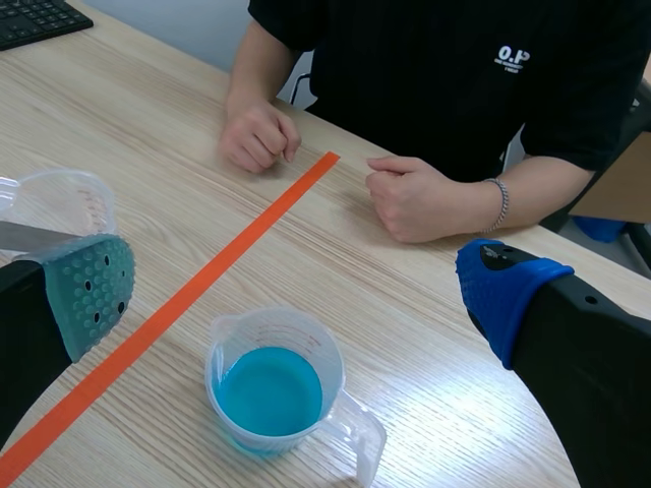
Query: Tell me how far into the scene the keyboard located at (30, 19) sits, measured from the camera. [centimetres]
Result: The depth is 62.5 centimetres.
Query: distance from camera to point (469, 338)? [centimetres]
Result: It's 41.1 centimetres away.
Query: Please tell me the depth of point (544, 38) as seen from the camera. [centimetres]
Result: Maybe 46.3 centimetres.
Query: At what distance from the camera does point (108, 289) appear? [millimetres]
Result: 99 millimetres.
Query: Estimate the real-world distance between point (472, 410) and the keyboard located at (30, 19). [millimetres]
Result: About 835 millimetres.
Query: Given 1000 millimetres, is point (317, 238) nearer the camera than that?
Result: yes
